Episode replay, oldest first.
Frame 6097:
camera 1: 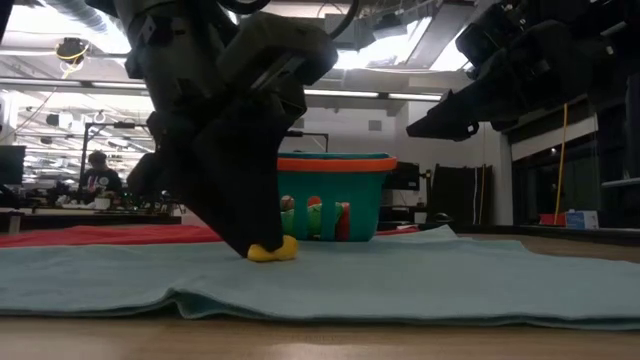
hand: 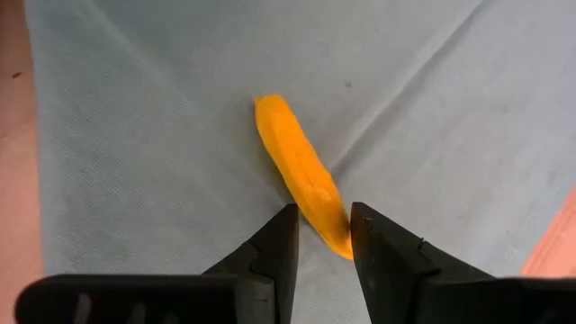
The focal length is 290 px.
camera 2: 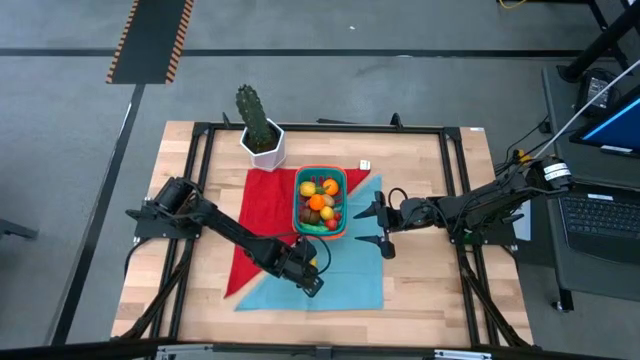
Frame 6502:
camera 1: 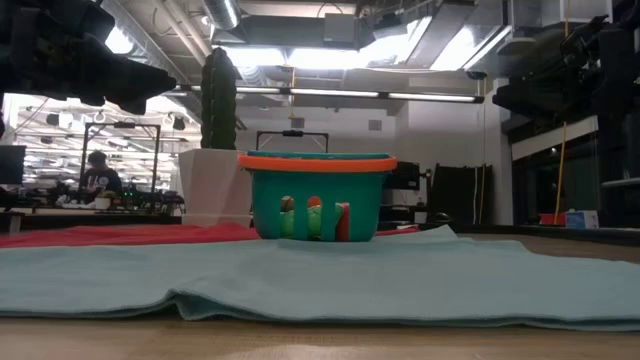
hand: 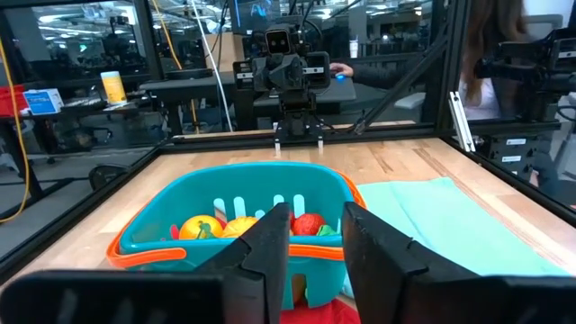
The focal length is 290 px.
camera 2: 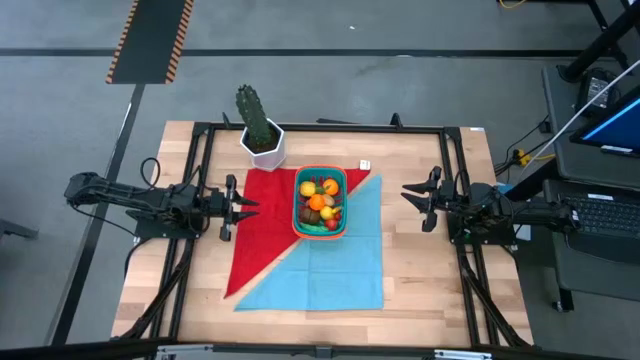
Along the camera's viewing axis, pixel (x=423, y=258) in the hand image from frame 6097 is 2.5 inches out.
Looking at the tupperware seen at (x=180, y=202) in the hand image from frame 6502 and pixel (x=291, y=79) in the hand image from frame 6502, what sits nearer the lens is the tupperware seen at (x=180, y=202) in the hand image from frame 6502.
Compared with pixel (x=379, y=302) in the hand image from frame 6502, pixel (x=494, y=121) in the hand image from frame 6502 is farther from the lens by 26.7 inches.
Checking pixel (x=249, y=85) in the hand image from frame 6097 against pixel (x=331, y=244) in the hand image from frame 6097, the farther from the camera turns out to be pixel (x=249, y=85) in the hand image from frame 6097.
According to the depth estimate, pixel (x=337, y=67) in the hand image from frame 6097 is 4.7 inches from the camera.
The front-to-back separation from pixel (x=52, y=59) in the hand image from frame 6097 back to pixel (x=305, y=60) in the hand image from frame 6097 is 1.1 inches.
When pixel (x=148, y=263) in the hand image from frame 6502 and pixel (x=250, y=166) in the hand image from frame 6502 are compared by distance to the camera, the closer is pixel (x=148, y=263) in the hand image from frame 6502.
